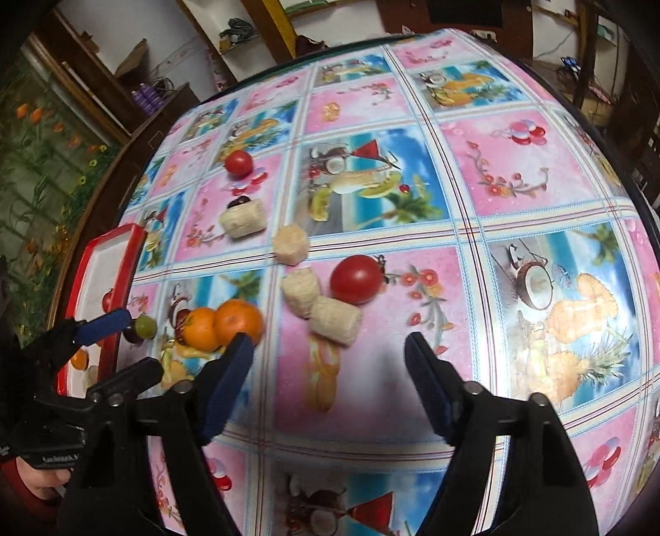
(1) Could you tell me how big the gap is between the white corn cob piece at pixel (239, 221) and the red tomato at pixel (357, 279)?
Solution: 0.089 meters
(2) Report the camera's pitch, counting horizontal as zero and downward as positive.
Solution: 59 degrees
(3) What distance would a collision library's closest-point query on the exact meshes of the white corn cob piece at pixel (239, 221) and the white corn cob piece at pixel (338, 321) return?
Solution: 0.094 meters
